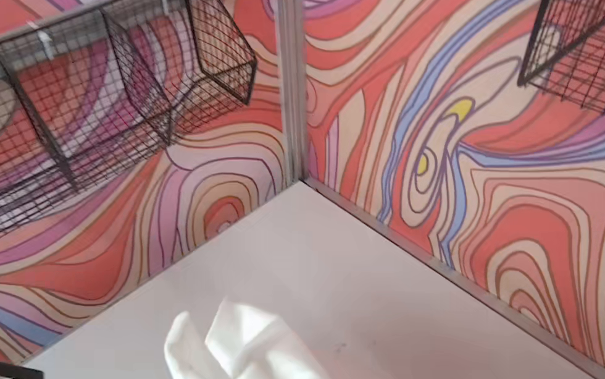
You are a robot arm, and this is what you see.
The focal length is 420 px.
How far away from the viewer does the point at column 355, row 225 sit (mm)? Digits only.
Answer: 761
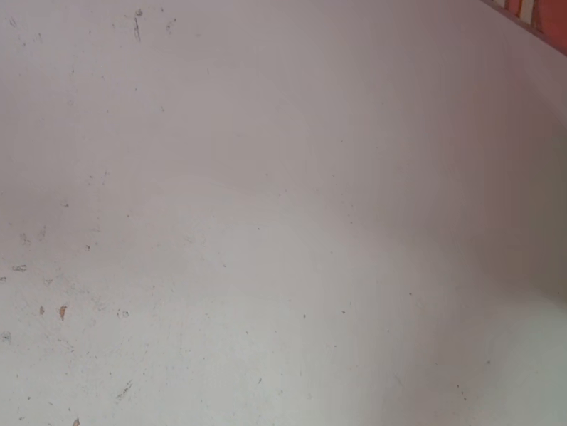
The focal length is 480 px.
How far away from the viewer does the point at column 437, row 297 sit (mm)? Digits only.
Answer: 438
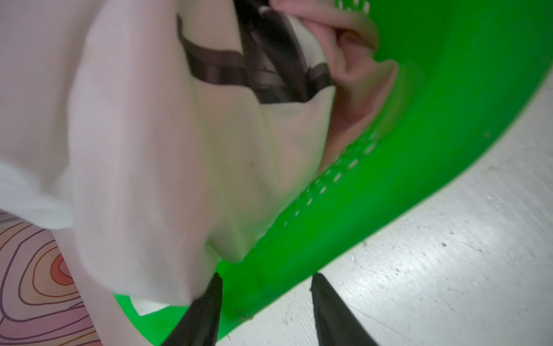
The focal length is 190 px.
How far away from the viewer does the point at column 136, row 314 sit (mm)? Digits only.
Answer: 141
